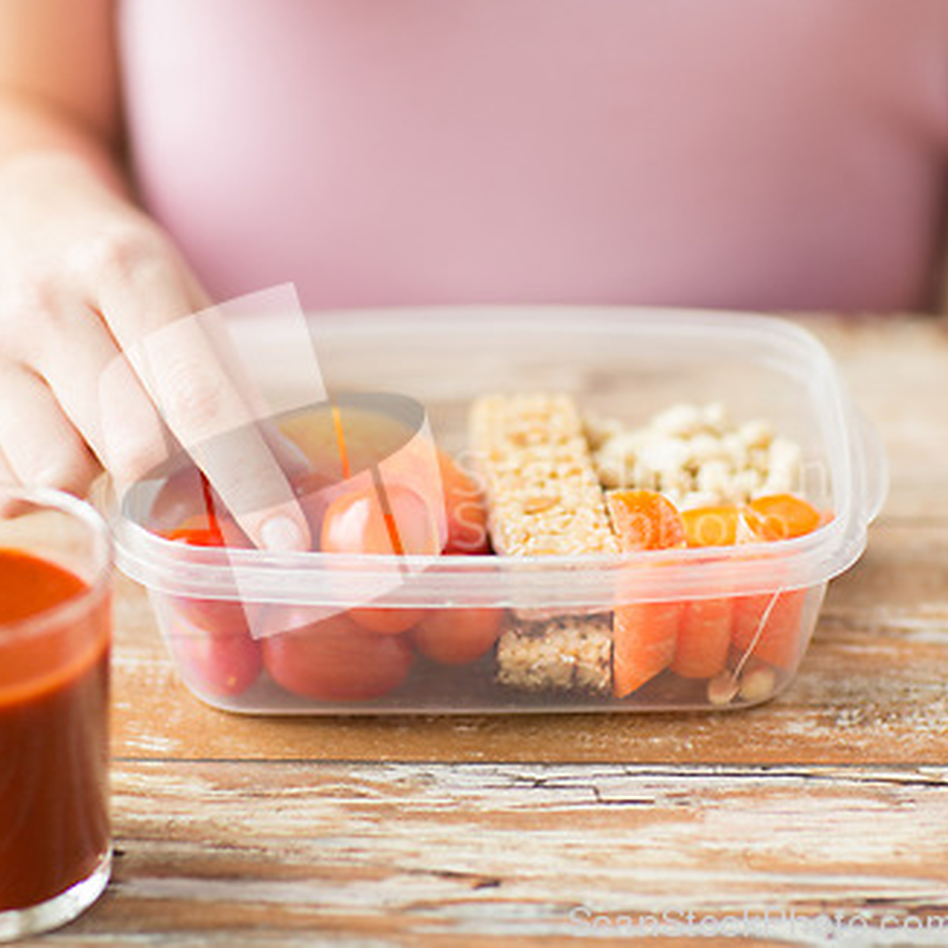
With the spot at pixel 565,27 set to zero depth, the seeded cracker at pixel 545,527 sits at -197 mm.
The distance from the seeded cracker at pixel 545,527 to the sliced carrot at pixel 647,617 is 37 mm.
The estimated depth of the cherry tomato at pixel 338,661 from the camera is 560 mm.
